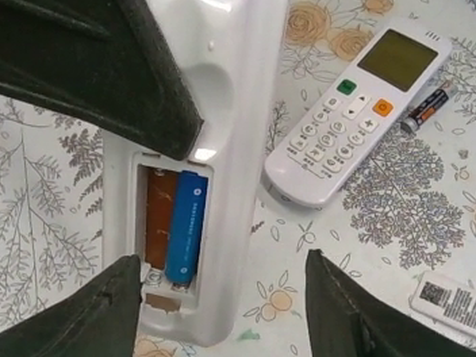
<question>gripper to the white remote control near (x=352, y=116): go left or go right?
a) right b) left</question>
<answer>a</answer>
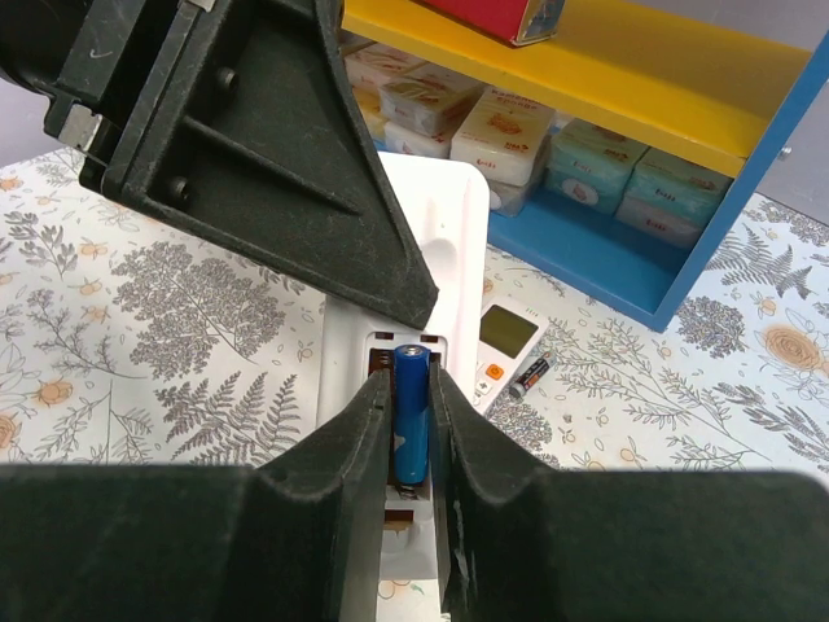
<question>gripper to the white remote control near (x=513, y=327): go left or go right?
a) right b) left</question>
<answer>a</answer>
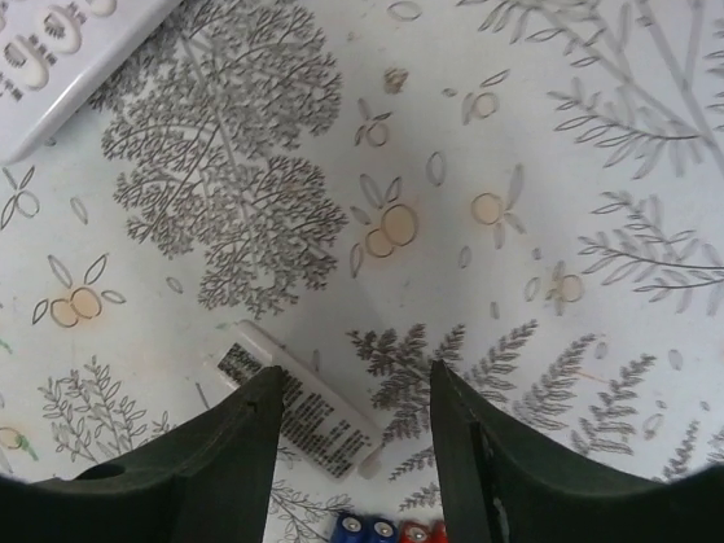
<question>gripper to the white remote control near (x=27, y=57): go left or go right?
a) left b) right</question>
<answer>a</answer>
